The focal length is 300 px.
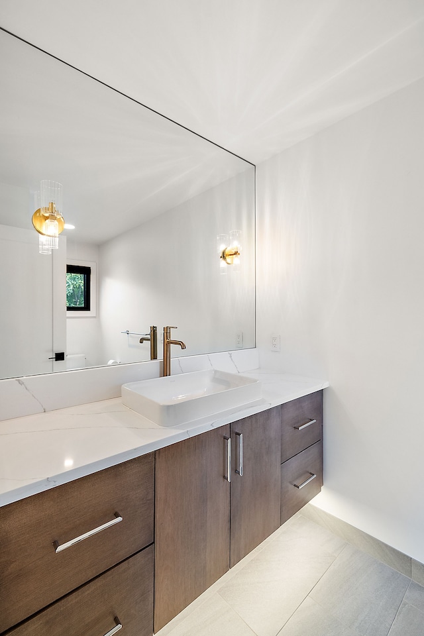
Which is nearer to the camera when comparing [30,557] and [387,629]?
[30,557]

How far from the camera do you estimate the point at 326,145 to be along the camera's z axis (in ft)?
5.82

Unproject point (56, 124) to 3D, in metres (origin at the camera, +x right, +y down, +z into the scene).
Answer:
(-0.68, -0.85, 1.31)

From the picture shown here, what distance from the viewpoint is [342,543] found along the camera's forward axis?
5.47 feet

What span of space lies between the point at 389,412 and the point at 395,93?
5.27ft

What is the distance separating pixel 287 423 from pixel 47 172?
62.6 inches

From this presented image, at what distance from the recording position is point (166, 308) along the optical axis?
1.70m

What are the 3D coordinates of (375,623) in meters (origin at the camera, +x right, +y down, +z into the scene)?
(0.68, 1.26, 1.24)

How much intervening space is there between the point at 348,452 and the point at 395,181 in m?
1.46

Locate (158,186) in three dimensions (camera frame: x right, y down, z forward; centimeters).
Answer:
(-31, -75, 170)

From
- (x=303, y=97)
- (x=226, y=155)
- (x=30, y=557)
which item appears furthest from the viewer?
(x=226, y=155)

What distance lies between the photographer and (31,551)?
2.45 ft

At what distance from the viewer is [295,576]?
1463mm

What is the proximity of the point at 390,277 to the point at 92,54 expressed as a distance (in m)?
1.70

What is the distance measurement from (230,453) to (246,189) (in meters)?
1.76

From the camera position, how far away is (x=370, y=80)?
1.44 meters

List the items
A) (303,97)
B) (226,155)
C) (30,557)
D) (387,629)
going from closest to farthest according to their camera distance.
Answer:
(30,557) < (387,629) < (303,97) < (226,155)

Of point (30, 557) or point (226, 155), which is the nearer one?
point (30, 557)

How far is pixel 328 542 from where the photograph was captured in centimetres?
167

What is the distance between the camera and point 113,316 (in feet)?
4.86

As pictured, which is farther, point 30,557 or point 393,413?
point 393,413

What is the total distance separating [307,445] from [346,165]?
5.18 ft

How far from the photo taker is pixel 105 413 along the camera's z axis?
1.22 m
